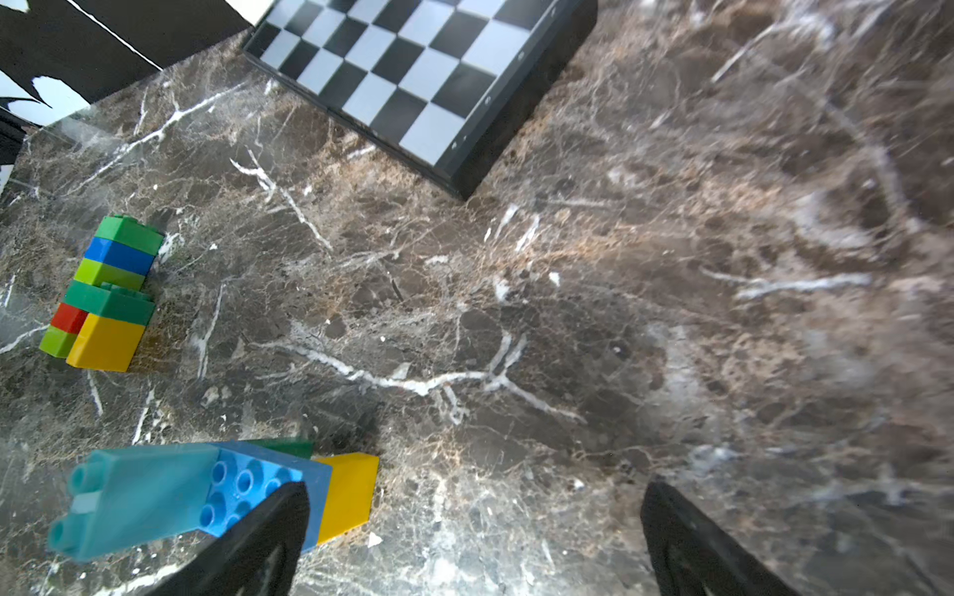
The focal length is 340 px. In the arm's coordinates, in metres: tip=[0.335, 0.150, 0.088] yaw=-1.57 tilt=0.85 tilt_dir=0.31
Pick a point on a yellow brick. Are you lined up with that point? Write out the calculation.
Yellow brick: at (345, 494)
Going straight down, the gripper lands at: (526, 469)
Offset right in the picture ≈ -0.086 m
Offset up in the picture ≈ -0.012 m
Picture right, in the arm's axes = (cos(yaw), sin(yaw)) = (cos(-1.57), sin(-1.57)) = (0.001, -1.000)
Picture up, in the arm's axes = (-sin(yaw), cos(yaw)) = (1.000, 0.001)
Move = offset right × picture right + offset up × picture up = -0.086 × (0.001, -1.000) + (-0.012) × (1.000, 0.001) = (-0.012, 0.086) m
Goal = tip + move = (0.335, 0.150) + (-0.012, 0.086) = (0.323, 0.236) m
Distance to move = √((-0.012)² + 0.086²) = 0.087 m
Lined up (within 0.02 m)? 0.087 ≥ 0.02, so no
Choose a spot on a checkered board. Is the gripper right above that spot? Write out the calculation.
Checkered board: at (402, 73)
Going straight down, the gripper lands at: (526, 469)
Offset right in the picture ≈ -0.065 m
Offset up in the picture ≈ 0.230 m
Picture right, in the arm's axes = (cos(yaw), sin(yaw)) = (cos(-1.57), sin(-1.57)) = (0.001, -1.000)
Picture up, in the arm's axes = (-sin(yaw), cos(yaw)) = (1.000, 0.001)
Move = offset right × picture right + offset up × picture up = -0.065 × (0.001, -1.000) + 0.230 × (1.000, 0.001) = (0.230, 0.065) m
Goal = tip + move = (0.335, 0.150) + (0.230, 0.065) = (0.565, 0.215) m
Distance to move = √(0.230² + 0.065²) = 0.239 m
Lined up (within 0.02 m)? 0.239 ≥ 0.02, so no
